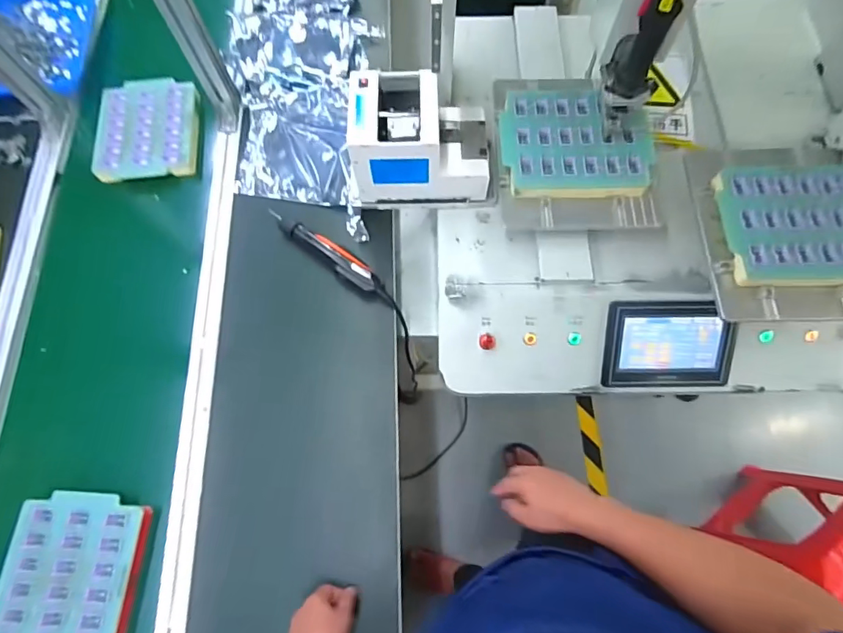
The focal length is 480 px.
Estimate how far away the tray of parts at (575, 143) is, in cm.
73.5
